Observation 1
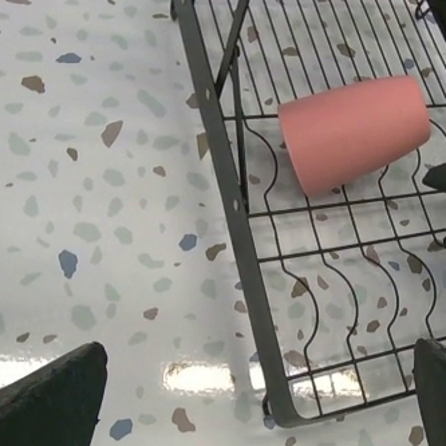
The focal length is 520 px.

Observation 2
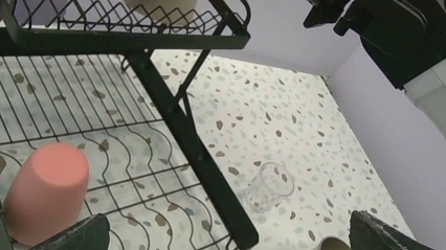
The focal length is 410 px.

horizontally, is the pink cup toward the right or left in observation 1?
right
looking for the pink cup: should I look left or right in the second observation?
left
